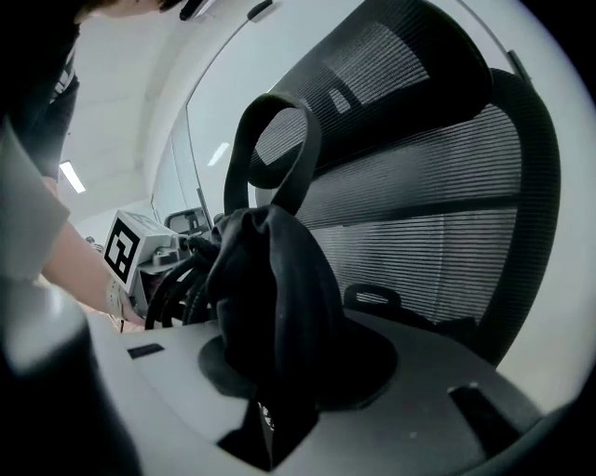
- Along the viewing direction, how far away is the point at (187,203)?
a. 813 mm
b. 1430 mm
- b.
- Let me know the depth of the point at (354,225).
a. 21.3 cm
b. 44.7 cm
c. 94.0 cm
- a.
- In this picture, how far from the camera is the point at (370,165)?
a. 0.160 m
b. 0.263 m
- a.
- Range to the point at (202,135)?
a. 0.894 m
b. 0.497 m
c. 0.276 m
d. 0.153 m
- b.
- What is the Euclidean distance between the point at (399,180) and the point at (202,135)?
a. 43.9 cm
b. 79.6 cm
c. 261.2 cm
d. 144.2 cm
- b.
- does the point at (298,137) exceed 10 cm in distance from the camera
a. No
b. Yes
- b.
